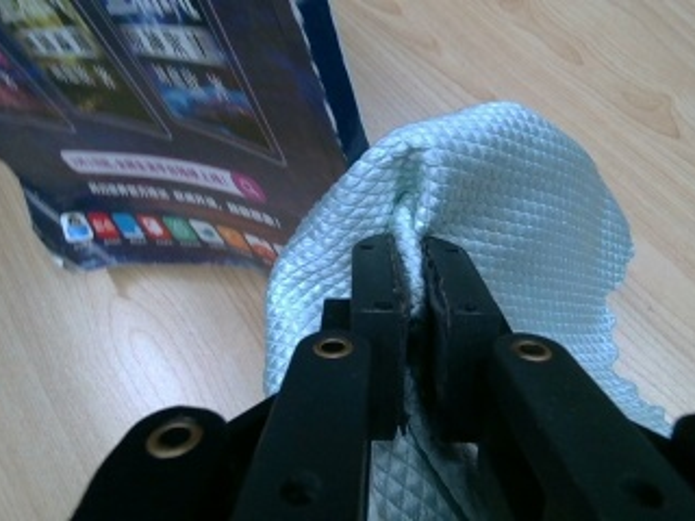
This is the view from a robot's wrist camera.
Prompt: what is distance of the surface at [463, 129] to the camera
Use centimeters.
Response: Roughly 10.1 cm.

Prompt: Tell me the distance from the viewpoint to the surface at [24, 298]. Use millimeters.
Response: Roughly 238 mm.

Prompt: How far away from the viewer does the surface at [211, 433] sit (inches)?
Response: Roughly 2.4 in.

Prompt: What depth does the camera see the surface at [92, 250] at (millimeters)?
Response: Roughly 226 mm.

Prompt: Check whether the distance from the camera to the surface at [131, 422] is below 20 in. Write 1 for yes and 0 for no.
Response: 1

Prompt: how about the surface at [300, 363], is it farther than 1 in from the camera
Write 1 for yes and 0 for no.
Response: 1

